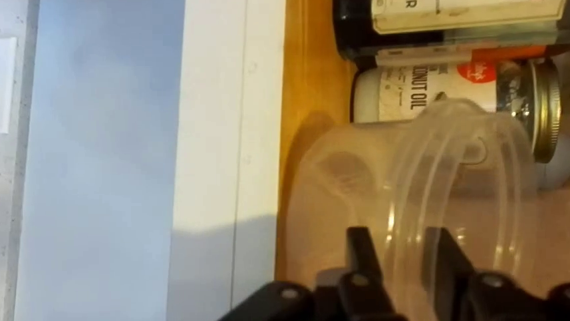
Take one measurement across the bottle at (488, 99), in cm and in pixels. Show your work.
True span ≈ 13.4 cm
Endpoints: (361, 73), (560, 114)
Apparent span = sqrt((560 - 361)^2 + (114 - 73)^2) = 203 px
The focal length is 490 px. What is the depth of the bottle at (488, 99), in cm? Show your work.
Distance from the camera = focal length * true span / apparent span = 490 * 13.4 / 203 = 32.3 cm
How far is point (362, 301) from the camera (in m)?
0.116
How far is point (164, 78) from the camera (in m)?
0.597
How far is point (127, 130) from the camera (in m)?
0.602
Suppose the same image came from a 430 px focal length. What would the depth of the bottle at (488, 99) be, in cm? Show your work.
Distance from the camera = focal length * true span / apparent span = 430 * 13.4 / 203 = 28.4 cm
